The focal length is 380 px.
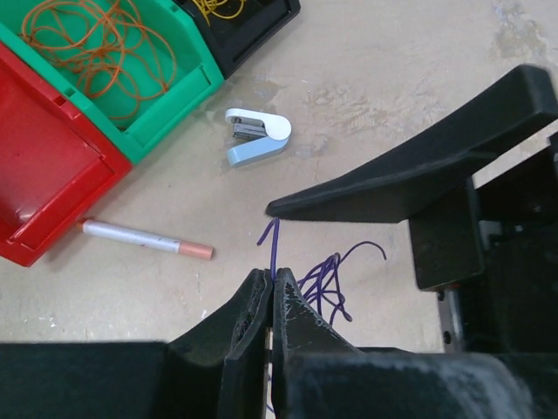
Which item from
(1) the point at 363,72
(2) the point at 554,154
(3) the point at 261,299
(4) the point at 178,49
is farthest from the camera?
(1) the point at 363,72

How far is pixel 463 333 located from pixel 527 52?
47.8cm

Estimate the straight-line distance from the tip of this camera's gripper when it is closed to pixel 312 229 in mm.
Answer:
242

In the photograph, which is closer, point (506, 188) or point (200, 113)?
point (506, 188)

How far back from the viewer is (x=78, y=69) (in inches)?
14.54

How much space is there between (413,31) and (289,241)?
305mm

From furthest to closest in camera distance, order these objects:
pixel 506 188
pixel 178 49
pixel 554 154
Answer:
pixel 178 49, pixel 506 188, pixel 554 154

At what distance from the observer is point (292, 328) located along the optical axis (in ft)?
0.28

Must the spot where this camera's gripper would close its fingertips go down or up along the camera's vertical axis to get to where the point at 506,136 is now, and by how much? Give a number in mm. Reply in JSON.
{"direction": "up", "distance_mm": 51}

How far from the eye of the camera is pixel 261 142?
371 mm

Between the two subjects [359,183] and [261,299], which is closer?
[261,299]

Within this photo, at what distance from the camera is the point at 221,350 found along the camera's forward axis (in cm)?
7.1

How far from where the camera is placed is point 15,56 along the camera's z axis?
0.963ft

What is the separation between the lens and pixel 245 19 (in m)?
0.41

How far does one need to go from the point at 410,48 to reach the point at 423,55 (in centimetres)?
1.9

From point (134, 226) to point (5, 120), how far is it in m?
0.15

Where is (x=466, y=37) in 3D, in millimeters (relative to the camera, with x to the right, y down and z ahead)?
(240, -220, 469)

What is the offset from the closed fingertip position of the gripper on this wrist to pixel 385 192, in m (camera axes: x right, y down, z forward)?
(0.048, -0.034, 0.012)

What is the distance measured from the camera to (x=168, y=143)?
14.96 inches

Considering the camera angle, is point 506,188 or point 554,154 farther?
point 506,188

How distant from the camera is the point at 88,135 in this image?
304 millimetres

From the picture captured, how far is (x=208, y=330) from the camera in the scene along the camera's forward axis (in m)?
0.08

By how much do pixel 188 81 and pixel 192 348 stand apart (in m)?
0.32

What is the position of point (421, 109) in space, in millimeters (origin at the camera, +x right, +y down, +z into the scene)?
(169, -118, 437)

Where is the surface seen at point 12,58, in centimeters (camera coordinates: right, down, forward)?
(-20.3, -11.5, 29.2)

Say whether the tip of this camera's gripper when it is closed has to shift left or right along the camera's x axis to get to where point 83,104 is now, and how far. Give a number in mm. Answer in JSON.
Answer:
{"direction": "left", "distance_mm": 149}

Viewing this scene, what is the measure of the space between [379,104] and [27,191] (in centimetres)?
37.0
